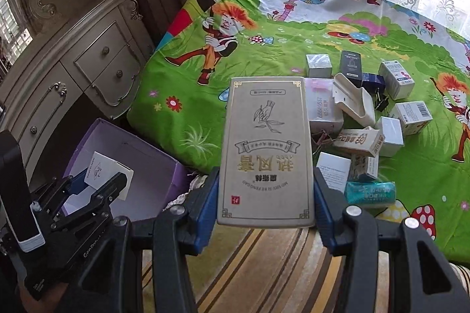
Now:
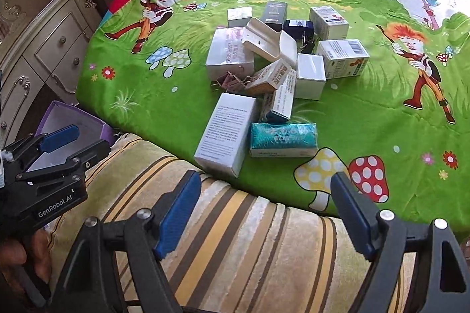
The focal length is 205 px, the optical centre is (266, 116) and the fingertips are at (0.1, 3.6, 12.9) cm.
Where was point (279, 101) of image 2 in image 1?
[370, 164]
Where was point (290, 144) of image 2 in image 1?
[377, 200]
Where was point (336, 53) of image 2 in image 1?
[409, 117]
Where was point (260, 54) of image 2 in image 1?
[349, 114]
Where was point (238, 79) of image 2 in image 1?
[330, 138]
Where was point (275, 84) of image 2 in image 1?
[374, 153]
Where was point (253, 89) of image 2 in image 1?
[347, 150]
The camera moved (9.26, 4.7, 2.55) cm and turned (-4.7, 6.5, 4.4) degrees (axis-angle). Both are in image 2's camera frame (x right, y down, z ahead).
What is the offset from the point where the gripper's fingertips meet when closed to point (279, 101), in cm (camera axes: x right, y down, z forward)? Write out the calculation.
Match in image 1: (370, 164)
Lens distortion: too large to triangulate
Estimated depth ~ 21.7 cm
Right of the camera = (x - centre x) * depth / focal length = (279 - 266) * 21.7 / 205 = 1.4 cm
Down from the camera = (y - centre y) * depth / focal length = (101 - 116) * 21.7 / 205 = -1.6 cm
Offset = (right, down, depth) - fingertips = (1.4, -1.6, 21.7) - (0.1, 3.6, 12.9) = (1.3, -5.2, 8.8) cm
Between the fingers? no
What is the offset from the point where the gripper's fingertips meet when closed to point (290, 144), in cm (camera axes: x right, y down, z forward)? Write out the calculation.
Match in image 1: (377, 200)
Lens distortion: too large to triangulate
Estimated depth ~ 20.3 cm
Right of the camera = (x - centre x) * depth / focal length = (290 - 266) * 20.3 / 205 = 2.4 cm
Down from the camera = (y - centre y) * depth / focal length = (144 - 116) * 20.3 / 205 = 2.8 cm
Offset = (right, down, depth) - fingertips = (2.4, 2.8, 20.3) - (0.1, 3.6, 12.9) = (2.3, -0.8, 7.4) cm
Between the fingers? no
